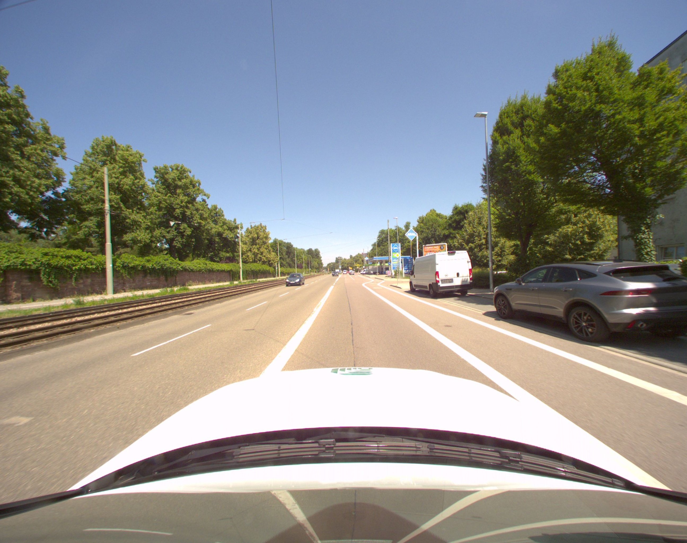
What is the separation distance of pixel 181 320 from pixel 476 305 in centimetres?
1143

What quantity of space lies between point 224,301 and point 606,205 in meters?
18.3

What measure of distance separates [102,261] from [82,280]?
199 centimetres

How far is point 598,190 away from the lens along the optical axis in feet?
28.9

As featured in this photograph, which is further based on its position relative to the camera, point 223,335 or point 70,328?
point 70,328

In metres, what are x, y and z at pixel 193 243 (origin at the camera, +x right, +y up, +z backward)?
(-21.98, 3.67, -36.41)

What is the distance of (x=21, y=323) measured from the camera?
1022 cm

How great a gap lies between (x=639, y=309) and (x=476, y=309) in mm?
5202

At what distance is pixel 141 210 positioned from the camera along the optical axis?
27047 millimetres

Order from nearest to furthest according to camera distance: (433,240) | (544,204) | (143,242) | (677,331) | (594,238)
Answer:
(677,331) → (544,204) → (594,238) → (143,242) → (433,240)

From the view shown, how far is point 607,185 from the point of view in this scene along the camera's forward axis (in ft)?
29.0

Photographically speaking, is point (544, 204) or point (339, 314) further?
point (544, 204)

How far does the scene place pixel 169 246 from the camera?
139ft

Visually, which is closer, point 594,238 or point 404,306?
point 404,306

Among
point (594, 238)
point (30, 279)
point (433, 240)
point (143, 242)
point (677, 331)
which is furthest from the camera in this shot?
point (433, 240)

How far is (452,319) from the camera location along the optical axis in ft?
25.2

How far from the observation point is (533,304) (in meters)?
6.68

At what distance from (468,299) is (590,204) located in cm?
570

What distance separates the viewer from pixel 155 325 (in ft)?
29.0

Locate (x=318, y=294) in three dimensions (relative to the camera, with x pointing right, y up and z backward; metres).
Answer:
(-1.93, -1.59, -16.54)

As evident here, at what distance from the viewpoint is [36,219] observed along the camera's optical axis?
840 inches

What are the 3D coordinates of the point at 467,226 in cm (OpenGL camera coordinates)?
(1305, 473, -2816)

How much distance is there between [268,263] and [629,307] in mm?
74569
